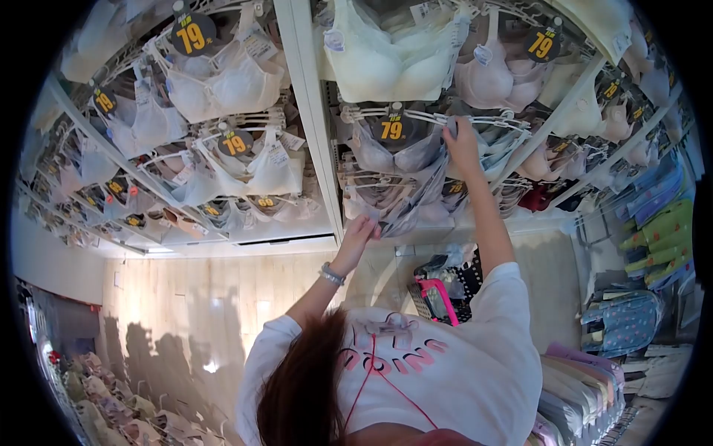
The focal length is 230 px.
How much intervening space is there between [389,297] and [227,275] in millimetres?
1197

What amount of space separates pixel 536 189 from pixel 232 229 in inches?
57.24

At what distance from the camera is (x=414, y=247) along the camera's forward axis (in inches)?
63.56

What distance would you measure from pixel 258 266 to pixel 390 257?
3.158 ft

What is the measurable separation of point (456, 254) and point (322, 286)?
83.5 centimetres

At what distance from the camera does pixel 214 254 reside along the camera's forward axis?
1357 millimetres

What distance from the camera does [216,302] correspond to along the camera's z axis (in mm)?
1416

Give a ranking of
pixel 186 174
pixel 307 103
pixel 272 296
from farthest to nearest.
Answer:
1. pixel 272 296
2. pixel 186 174
3. pixel 307 103

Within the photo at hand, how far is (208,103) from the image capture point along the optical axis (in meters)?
0.352

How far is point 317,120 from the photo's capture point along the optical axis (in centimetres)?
45.5

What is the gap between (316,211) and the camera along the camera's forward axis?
1000 millimetres

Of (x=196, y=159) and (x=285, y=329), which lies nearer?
(x=285, y=329)

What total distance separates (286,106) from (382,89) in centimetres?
38.7

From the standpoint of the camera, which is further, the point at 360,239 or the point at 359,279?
the point at 359,279

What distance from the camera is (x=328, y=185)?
0.731 metres

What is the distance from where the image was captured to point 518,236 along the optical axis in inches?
58.20

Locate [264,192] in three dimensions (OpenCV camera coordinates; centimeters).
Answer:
(-30.1, -12.1, 66.1)

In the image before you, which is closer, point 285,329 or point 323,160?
point 285,329

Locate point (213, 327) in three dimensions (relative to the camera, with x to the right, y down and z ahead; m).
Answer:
(-1.125, 0.737, 1.355)

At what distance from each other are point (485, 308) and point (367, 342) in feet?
0.683

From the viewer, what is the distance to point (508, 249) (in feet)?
1.230

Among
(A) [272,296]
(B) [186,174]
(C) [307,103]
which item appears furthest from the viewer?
(A) [272,296]

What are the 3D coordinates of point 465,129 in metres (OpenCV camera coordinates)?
(0.219, -0.213, 0.409)
